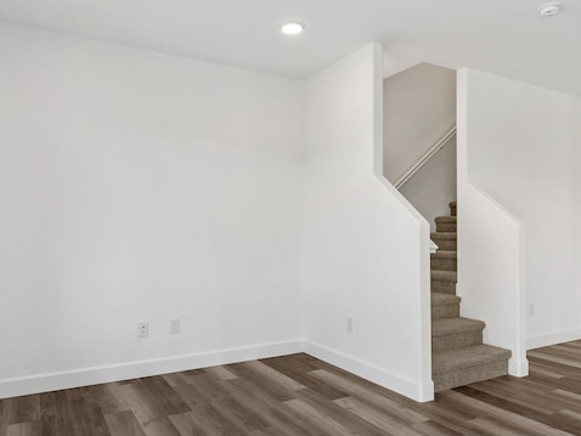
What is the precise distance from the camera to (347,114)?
3.84 metres

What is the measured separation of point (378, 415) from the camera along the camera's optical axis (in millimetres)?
2791

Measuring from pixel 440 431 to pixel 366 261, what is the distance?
137cm

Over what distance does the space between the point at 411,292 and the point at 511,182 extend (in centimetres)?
196

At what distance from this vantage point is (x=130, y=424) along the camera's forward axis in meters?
2.61

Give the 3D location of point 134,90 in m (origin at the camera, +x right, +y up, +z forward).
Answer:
(-1.23, 1.00, 3.55)

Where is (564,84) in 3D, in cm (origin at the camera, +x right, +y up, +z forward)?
(269, 131, 463)

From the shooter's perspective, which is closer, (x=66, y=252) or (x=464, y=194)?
(x=66, y=252)

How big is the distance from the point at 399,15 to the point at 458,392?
2.65m

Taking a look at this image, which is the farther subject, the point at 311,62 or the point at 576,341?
the point at 576,341

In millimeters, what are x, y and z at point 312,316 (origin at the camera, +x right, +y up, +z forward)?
(206, -919, 4217)

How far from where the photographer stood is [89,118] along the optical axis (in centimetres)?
336

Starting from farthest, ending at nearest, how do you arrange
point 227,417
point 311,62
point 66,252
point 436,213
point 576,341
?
point 436,213, point 576,341, point 311,62, point 66,252, point 227,417

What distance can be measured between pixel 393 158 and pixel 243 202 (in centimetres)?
218

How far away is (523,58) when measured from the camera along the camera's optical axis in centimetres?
395

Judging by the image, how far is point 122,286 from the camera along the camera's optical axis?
3428 mm

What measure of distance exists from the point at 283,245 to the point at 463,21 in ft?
7.54

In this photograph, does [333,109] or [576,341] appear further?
[576,341]

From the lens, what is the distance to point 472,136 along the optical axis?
4178 millimetres

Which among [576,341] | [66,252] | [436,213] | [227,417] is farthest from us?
[436,213]

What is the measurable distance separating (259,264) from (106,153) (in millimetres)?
1595

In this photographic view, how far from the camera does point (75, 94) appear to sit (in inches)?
131

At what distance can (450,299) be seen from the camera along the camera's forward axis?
162 inches
